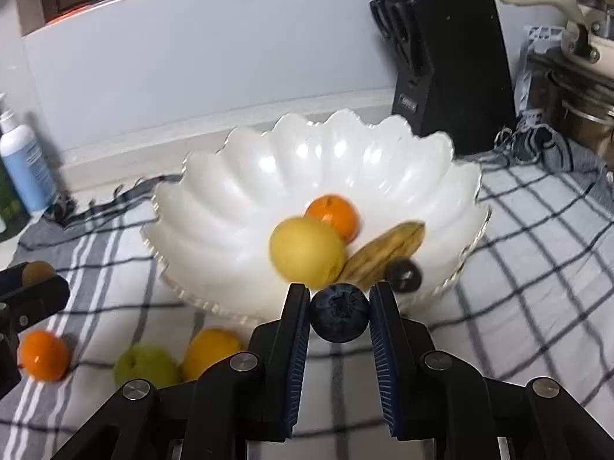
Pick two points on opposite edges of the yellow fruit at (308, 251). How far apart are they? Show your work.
Physical size ≈ 5.7 cm
Opposite edges: (270, 238), (343, 263)
Size in the image = √((343 - 270)² + (263 - 238)²) = 77 px
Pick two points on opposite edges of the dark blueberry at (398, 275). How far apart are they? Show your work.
Physical size ≈ 2.7 cm
Opposite edges: (384, 275), (421, 275)
Size in the image = 421 - 384 = 37 px
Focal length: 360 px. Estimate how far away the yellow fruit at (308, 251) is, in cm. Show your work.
Depth = focal length × physical size / size in the image = 360 × 5.7 / 77 = 26.6 cm
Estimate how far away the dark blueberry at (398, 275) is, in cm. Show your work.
Depth = focal length × physical size / size in the image = 360 × 2.7 / 37 = 26.3 cm
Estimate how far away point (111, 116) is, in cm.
41.8
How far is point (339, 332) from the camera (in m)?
0.112
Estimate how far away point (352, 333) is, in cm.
11.3
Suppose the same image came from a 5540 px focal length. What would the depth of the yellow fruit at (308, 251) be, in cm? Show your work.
Depth = focal length × physical size / size in the image = 5540 × 5.7 / 77 = 410.1 cm
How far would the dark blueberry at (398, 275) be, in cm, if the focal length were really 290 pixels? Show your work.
Depth = focal length × physical size / size in the image = 290 × 2.7 / 37 = 21.2 cm
